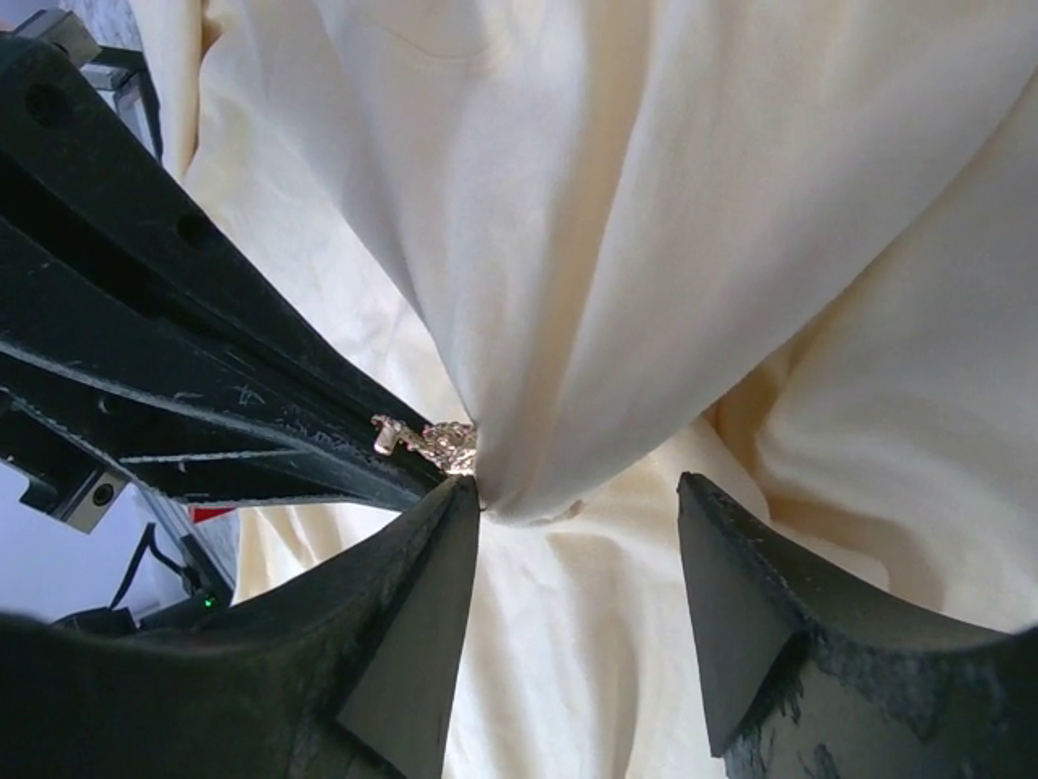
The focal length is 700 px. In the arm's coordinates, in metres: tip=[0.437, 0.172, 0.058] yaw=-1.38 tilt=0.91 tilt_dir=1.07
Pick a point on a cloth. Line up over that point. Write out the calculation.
Cloth: pixel (814, 250)
Going straight down, the gripper lands at: (577, 483)
Error right in the picture ≈ 0.029 m
Error up in the picture ≈ 0.048 m
Picture right, in the arm's axes = (cos(yaw), sin(yaw)) = (cos(-1.38), sin(-1.38)) = (0.190, -0.982)
Picture up, in the arm's axes = (-sin(yaw), cos(yaw)) = (0.982, 0.190)
Move = error right * picture right + error up * picture up = 0.029 * (0.190, -0.982) + 0.048 * (0.982, 0.190) = (0.053, -0.019) m
New position = tip + move = (0.437, 0.172) + (0.053, -0.019) = (0.490, 0.153) m
Distance to move = sqrt(0.053^2 + (-0.019)^2) = 0.056 m
Already lined up (within 0.02 m)? 0.056 >= 0.02, so no
